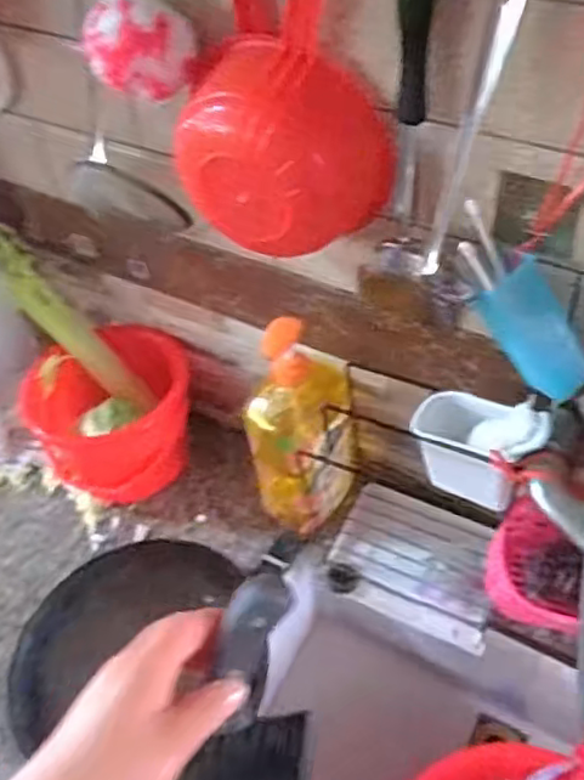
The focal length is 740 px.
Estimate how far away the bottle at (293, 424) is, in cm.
81.2
